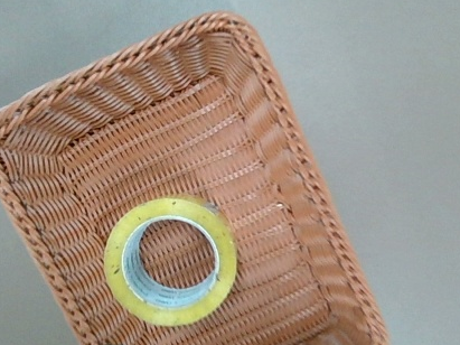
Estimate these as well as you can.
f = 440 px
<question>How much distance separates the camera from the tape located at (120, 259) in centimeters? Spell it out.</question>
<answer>Thirty-seven centimetres.</answer>
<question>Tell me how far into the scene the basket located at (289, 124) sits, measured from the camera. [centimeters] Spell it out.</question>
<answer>Thirty-seven centimetres.</answer>
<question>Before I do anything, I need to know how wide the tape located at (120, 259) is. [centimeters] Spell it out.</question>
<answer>Eleven centimetres.</answer>
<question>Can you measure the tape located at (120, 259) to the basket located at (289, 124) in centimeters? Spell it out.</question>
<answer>Eighteen centimetres.</answer>
